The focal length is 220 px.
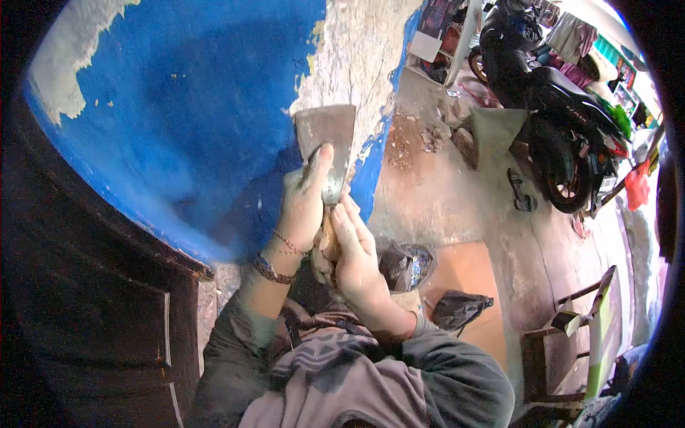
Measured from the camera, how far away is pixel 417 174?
1010 millimetres

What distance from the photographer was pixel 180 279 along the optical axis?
1.929ft

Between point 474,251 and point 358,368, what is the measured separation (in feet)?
2.803

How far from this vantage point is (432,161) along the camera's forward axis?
1070 millimetres

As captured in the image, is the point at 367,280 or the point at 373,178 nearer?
the point at 367,280

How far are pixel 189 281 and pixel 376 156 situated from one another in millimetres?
775

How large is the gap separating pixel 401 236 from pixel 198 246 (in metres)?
0.751

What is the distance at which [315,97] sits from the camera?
0.227m

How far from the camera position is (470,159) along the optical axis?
104.4 centimetres

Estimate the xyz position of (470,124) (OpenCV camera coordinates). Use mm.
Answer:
(826, -514, 1118)

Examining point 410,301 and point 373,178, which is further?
point 410,301

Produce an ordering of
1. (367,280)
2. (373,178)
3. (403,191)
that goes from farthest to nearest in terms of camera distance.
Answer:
(403,191) → (373,178) → (367,280)

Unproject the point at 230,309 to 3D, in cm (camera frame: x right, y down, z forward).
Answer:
(-13.8, 13.2, 23.9)

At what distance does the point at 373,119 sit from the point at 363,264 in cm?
17.6

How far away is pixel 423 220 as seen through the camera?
2.916 ft

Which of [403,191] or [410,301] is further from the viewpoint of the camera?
[403,191]

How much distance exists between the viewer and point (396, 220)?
88.5 centimetres

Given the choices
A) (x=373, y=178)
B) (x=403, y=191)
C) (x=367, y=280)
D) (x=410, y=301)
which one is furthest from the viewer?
(x=403, y=191)

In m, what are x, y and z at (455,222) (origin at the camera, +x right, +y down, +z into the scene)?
(0.536, 0.071, 0.897)

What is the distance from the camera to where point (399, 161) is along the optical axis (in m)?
1.035

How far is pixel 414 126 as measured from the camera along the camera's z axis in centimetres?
119.4

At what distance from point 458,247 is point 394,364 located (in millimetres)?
772

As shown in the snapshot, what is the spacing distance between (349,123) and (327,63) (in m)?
0.076
